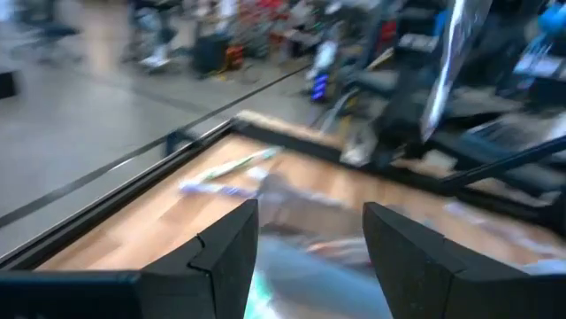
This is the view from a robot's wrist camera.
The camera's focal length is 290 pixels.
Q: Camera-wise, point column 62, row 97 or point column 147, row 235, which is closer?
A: point column 147, row 235
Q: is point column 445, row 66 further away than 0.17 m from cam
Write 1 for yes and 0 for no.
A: 1
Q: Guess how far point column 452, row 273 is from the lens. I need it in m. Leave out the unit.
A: 0.058
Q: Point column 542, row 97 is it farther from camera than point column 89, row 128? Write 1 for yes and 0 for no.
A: 0
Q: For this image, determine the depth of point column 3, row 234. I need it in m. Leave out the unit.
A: 1.332
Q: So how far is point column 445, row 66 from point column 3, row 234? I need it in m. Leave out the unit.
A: 1.866
